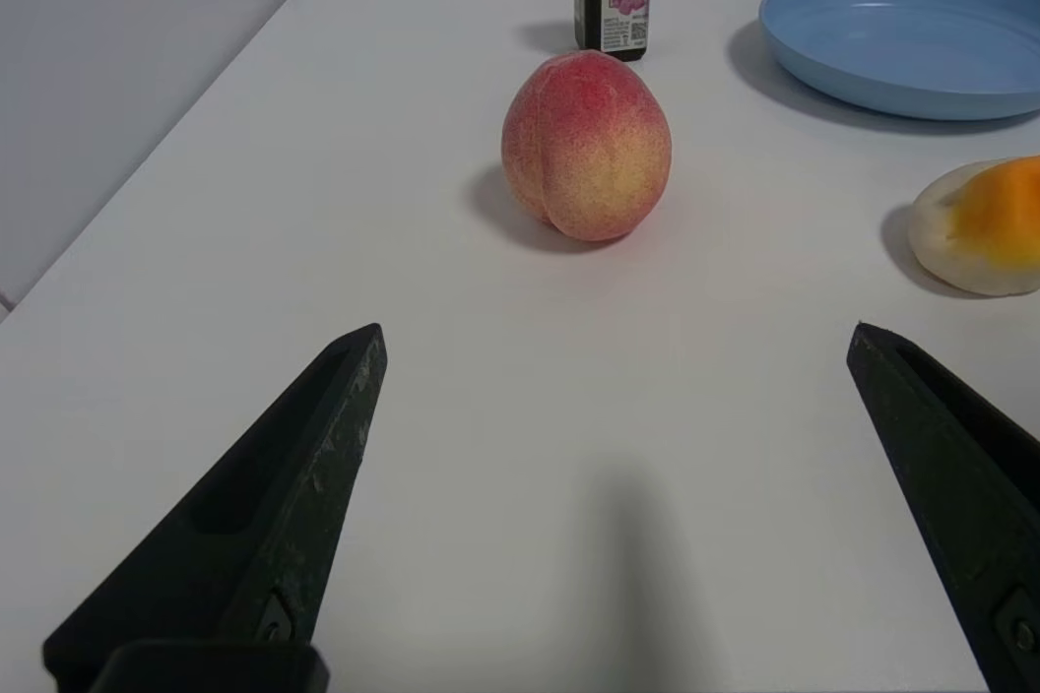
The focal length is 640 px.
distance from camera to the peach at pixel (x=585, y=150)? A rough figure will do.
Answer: Approximately 24 cm.
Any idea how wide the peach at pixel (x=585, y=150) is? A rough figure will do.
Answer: Maybe 7 cm.
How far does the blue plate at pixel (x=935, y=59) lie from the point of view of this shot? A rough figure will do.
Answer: About 40 cm.
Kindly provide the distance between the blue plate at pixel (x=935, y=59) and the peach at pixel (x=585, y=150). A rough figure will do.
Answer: I get 30 cm.
